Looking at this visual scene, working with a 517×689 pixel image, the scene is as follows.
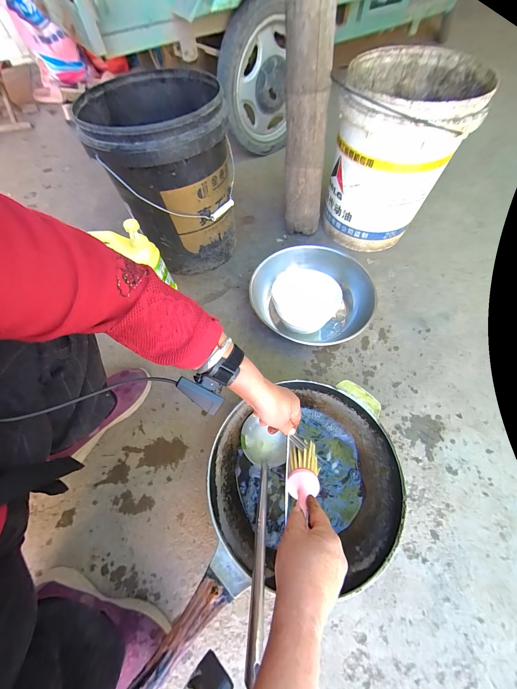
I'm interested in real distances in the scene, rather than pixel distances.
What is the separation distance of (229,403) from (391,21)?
2128 millimetres

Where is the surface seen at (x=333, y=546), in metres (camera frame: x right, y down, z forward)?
(0.083, 0.223, 0.277)

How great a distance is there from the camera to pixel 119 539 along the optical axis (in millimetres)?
473

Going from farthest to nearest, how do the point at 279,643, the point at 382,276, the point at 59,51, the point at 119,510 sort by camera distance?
1. the point at 59,51
2. the point at 382,276
3. the point at 119,510
4. the point at 279,643

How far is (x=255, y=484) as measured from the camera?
0.479 meters

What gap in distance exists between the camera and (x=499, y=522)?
1.525ft

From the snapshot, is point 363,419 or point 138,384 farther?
point 138,384

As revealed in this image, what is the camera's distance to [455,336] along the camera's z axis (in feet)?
2.111

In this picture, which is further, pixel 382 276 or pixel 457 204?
pixel 457 204

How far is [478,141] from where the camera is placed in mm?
1079

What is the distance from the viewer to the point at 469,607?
0.412 metres

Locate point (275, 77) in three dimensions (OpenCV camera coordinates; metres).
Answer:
(0.061, -0.955, 0.899)

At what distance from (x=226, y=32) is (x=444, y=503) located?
138.5 centimetres

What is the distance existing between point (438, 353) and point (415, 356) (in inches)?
2.39

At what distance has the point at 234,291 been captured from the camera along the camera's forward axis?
74.2 cm

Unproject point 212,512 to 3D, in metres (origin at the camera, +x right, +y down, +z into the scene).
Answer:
(-0.075, 0.276, 0.411)

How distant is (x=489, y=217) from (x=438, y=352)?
0.628m

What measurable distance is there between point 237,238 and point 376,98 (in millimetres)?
489

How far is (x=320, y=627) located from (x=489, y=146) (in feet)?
5.472

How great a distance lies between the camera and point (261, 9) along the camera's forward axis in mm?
762

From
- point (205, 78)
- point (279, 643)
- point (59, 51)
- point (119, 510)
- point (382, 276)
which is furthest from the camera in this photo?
point (59, 51)

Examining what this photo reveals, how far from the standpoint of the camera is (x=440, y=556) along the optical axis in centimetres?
44.4

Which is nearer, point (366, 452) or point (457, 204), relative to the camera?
point (366, 452)
